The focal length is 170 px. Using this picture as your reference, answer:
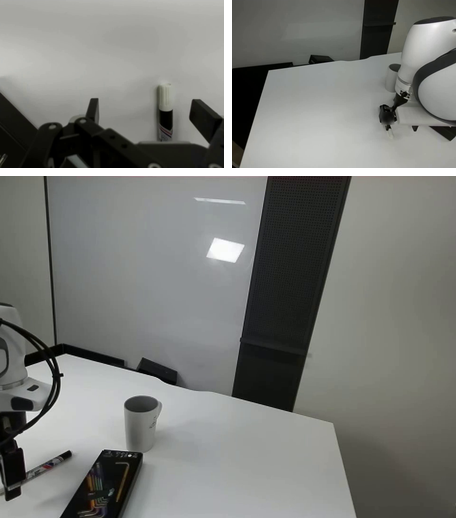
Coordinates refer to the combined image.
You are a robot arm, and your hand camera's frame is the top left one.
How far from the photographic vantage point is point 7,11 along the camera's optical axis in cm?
18.1

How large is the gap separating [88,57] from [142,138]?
11.8 centimetres

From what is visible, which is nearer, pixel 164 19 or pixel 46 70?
pixel 164 19

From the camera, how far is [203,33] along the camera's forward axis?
0.17 m

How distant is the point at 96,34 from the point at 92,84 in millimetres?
54

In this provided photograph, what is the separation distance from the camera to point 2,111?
192mm

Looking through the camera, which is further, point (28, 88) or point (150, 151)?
point (28, 88)

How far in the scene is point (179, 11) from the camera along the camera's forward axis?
16.9 cm

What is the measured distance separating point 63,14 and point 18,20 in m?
0.05

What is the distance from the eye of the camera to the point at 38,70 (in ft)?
0.65

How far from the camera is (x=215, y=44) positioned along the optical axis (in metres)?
0.18

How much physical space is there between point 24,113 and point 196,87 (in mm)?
206

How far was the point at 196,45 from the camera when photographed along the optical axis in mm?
177

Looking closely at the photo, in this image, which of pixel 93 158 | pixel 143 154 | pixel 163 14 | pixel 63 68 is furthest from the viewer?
pixel 63 68

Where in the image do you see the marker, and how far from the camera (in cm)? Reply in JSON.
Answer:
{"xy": [166, 112], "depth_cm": 18.9}

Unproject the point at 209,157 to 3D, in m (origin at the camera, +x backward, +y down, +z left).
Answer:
(-0.075, 0.032, -0.043)

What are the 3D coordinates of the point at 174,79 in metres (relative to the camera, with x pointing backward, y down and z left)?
(-0.189, -0.005, -0.069)

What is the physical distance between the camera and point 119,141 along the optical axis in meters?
0.09
